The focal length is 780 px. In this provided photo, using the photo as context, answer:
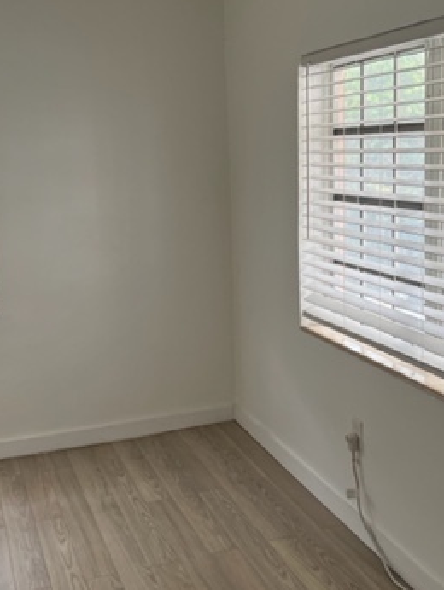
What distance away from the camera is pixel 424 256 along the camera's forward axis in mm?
2520

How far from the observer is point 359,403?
9.63ft

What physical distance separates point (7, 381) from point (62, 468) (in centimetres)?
51

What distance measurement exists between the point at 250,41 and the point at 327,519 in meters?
2.18

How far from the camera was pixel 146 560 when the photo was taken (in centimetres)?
296

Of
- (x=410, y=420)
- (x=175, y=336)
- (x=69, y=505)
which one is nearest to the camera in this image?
(x=410, y=420)

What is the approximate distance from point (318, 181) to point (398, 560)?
149 cm

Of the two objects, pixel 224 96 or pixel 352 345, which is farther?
pixel 224 96

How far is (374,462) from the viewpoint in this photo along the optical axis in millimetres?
2858

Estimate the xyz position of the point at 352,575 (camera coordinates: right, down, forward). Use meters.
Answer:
(0.46, 0.99, 2.76)

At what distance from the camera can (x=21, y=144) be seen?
375 centimetres

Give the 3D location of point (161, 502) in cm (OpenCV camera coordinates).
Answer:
(-26, 89, 342)

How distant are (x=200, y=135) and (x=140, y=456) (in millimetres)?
1651

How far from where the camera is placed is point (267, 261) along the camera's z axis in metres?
3.72

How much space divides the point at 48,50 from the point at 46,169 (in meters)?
0.56

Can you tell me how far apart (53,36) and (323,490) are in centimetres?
242

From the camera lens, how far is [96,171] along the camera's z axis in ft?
12.8

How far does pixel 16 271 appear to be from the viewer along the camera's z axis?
152 inches

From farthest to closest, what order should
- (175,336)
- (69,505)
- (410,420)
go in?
(175,336), (69,505), (410,420)

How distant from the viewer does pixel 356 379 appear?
2.94 meters

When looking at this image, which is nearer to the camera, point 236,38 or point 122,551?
point 122,551

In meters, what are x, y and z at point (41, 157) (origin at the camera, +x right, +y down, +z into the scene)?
(-0.86, -0.66, 3.79)

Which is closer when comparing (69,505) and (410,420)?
(410,420)
